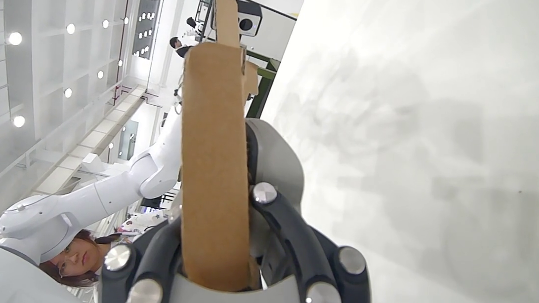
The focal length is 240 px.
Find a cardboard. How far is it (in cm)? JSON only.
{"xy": [217, 75], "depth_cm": 8.1}
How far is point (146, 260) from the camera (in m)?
0.07
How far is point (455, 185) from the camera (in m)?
0.18
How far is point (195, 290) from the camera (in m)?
0.06
